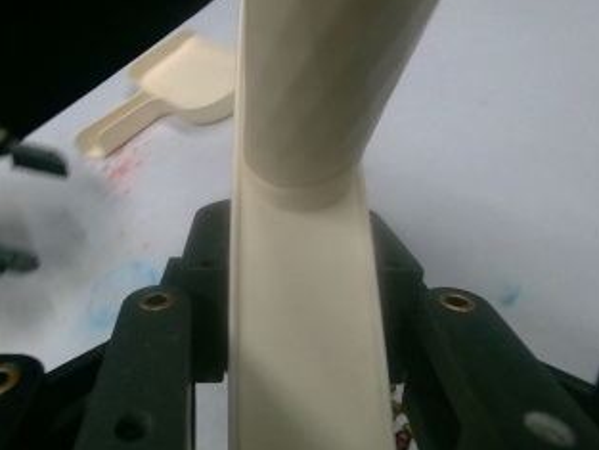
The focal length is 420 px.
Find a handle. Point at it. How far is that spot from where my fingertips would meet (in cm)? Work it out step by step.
Where the fingertips would meet: at (282, 255), depth ≈ 11.2 cm
Handle: at (125, 123), depth ≈ 36.9 cm
Forward = object depth - fingertip depth = 36.9 - 11.2 = 25.7 cm
Right of the fingertips ≈ -11.9 cm
Down from the fingertips ≈ -9.9 cm
Total distance = sqrt(forward^2 + right^2 + down^2) = sqrt(25.7^2 + (-11.9)^2 + (-9.9)^2) = 30.0 cm
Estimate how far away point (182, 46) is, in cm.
46.4
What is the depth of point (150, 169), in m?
0.34
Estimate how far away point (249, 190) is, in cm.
9.2
